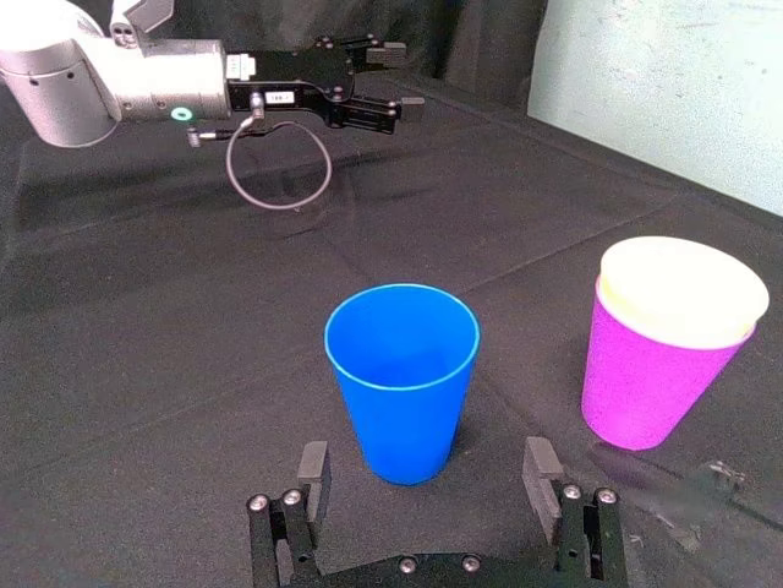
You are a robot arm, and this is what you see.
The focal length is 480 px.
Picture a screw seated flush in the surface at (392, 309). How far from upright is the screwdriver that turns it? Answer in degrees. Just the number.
83
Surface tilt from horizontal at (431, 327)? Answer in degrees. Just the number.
85
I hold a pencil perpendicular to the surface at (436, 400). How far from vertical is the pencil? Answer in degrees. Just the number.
82
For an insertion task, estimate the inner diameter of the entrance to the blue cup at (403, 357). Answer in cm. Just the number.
6.0
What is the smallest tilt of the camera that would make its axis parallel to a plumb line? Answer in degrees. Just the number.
52
